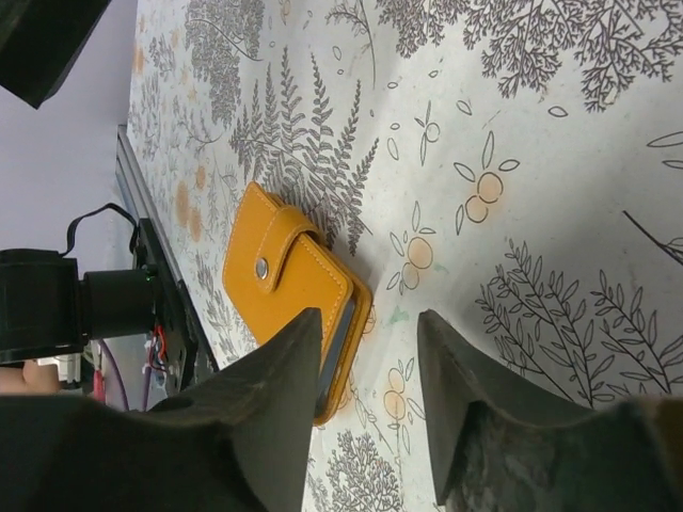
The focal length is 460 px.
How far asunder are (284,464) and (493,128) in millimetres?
106

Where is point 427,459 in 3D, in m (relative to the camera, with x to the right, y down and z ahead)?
(0.031, 0.073, 0.163)

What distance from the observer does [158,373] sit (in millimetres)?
479

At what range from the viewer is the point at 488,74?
13.5 centimetres

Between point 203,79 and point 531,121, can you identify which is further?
point 203,79

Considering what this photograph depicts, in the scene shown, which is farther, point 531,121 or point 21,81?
point 21,81

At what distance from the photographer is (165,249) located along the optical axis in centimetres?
45.9

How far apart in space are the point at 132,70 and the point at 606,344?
59.7 centimetres

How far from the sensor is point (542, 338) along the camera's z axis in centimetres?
12.3

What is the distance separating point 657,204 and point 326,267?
0.118m

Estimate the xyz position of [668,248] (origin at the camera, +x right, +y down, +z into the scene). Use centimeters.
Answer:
(7.2, -0.2, 9.6)

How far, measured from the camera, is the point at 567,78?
114 millimetres

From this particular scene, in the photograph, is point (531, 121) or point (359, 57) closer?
point (531, 121)

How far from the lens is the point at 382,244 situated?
18.0 centimetres

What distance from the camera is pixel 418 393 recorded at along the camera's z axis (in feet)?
0.542

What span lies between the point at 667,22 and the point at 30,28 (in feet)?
0.687

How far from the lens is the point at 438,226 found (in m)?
0.154
